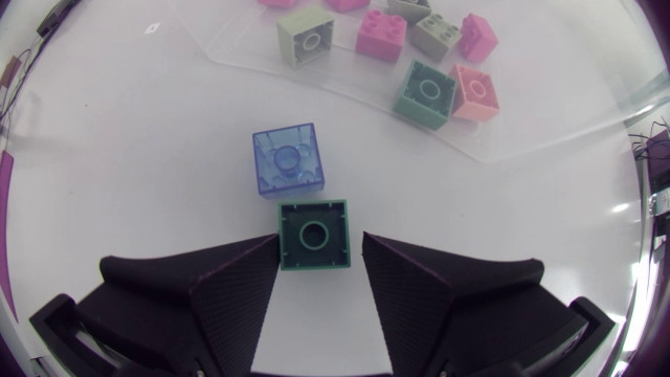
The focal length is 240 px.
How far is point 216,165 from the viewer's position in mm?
133

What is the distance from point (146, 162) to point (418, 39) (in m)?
0.219

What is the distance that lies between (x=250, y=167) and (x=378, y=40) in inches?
4.58

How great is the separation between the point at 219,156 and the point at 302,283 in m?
0.088

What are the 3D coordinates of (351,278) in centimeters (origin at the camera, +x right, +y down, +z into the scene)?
(1.4, 5.5, 12.1)

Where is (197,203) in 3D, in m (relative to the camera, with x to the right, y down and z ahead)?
(-0.076, 0.016, 0.127)

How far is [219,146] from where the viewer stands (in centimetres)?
13.6

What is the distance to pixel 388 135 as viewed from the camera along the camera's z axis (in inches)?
5.57

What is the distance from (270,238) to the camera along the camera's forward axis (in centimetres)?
10.7

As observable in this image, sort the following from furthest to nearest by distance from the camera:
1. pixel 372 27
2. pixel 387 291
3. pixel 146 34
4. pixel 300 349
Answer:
pixel 146 34 → pixel 372 27 → pixel 300 349 → pixel 387 291

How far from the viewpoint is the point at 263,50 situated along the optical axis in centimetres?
15.4

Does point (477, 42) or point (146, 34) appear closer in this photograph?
point (477, 42)

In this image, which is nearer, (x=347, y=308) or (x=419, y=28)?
(x=347, y=308)

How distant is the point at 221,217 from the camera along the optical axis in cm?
12.6

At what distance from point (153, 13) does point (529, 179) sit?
41.8 cm

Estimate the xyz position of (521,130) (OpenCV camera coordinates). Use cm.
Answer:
(16.9, -4.0, 15.0)

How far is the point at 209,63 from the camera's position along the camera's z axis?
15.2cm

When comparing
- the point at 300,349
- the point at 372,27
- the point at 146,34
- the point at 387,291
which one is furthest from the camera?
the point at 146,34

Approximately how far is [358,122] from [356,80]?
3.2 cm

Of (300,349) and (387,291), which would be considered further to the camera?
(300,349)

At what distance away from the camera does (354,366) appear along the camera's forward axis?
10.7 centimetres

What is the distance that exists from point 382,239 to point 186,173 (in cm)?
12.0

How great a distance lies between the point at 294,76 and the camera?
14.9cm
